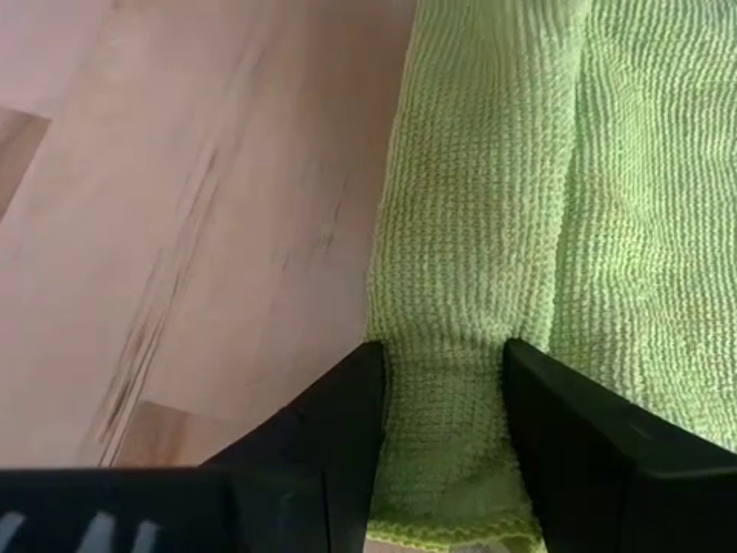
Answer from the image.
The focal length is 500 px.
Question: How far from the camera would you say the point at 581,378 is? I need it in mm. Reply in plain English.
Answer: In this image, the depth of the point at 581,378 is roughly 83 mm.

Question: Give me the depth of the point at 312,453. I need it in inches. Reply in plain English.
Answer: The point at 312,453 appears at a camera distance of 2.4 in.

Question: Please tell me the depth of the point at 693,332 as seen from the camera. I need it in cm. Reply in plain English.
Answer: In camera coordinates, the point at 693,332 has a depth of 11.2 cm.

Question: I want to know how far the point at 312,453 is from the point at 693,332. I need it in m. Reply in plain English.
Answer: Taking depth into account, the point at 312,453 and the point at 693,332 are 0.097 m apart.

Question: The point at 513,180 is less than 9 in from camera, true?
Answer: yes

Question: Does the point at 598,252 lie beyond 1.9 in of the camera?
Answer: yes

